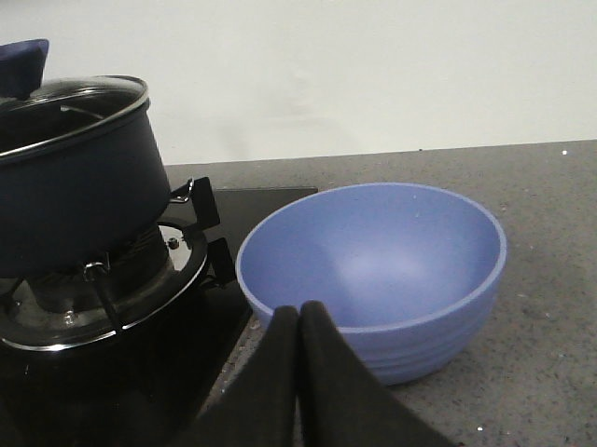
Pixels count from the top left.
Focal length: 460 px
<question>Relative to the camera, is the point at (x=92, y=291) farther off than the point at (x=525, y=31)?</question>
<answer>no</answer>
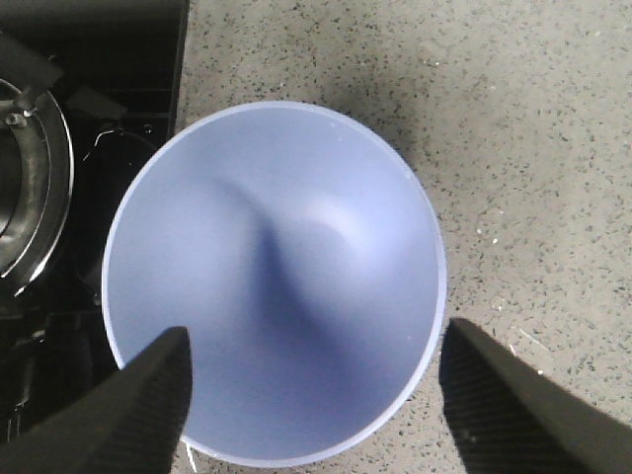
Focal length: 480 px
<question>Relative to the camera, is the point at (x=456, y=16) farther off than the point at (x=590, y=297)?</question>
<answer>yes</answer>
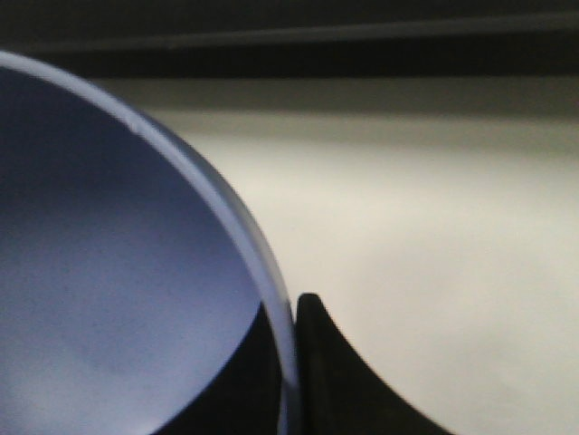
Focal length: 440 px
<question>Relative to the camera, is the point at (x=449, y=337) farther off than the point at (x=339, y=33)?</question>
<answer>yes</answer>
